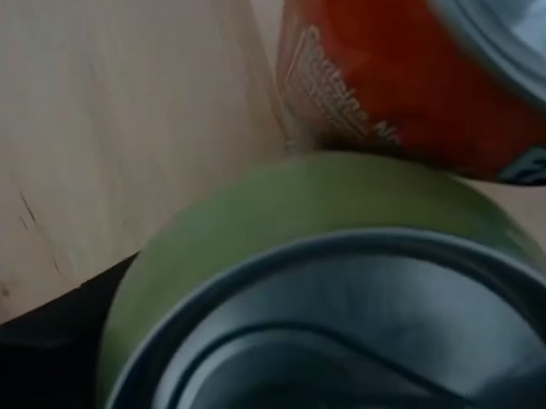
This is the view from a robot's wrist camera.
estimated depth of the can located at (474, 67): 4 cm.
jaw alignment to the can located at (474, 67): 1 cm right and 5 cm up.
